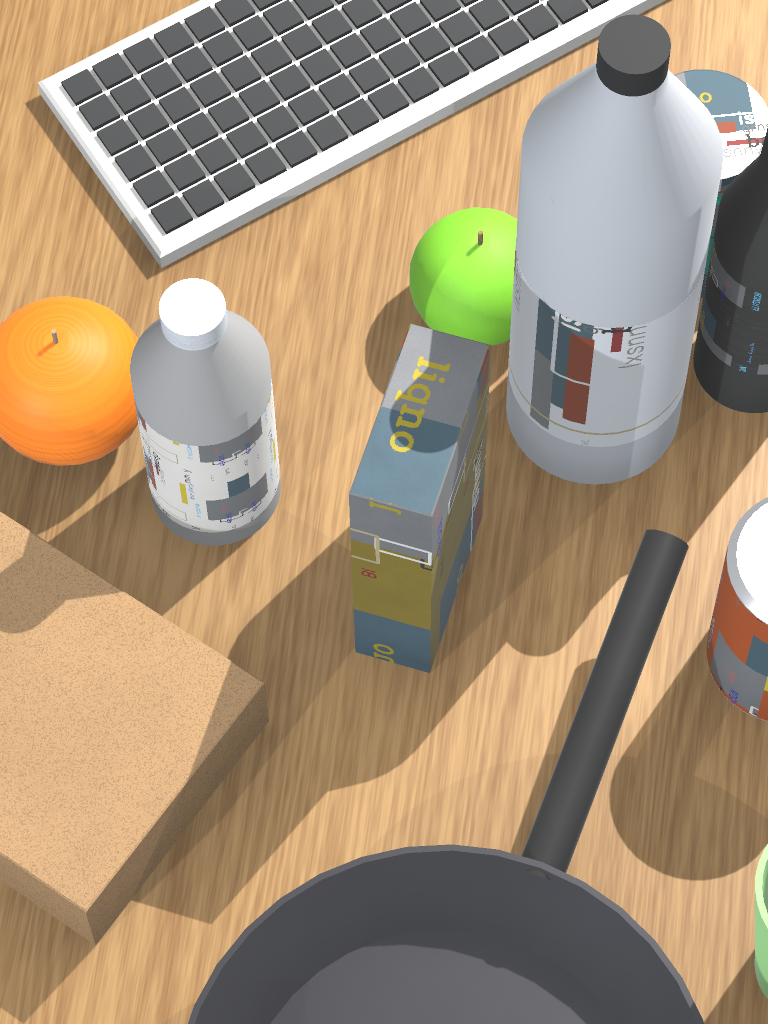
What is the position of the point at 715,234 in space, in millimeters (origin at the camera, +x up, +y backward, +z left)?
(132, -1386, -157)

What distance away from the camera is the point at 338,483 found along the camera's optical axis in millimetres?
1465

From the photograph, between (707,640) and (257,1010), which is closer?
(257,1010)

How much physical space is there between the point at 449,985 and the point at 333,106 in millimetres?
481

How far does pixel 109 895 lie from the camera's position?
133.3 centimetres

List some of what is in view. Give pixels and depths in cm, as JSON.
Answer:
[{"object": "bottle", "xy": [610, 259], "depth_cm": 127.4}]

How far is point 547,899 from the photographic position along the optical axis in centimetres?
133.3

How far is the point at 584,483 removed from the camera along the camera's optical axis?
4.802ft

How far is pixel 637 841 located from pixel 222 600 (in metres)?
0.235

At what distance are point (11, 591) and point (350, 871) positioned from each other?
21.3 cm

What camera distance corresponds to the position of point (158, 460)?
54.63 inches

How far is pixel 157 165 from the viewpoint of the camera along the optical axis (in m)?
1.535

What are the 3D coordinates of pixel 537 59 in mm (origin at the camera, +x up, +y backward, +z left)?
(243, -1567, -82)

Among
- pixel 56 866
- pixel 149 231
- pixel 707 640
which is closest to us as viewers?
pixel 56 866

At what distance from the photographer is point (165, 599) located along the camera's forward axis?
143.7 cm

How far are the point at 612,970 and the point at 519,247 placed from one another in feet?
1.087

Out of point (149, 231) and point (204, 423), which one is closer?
point (204, 423)

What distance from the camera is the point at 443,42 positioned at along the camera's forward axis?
1565 millimetres
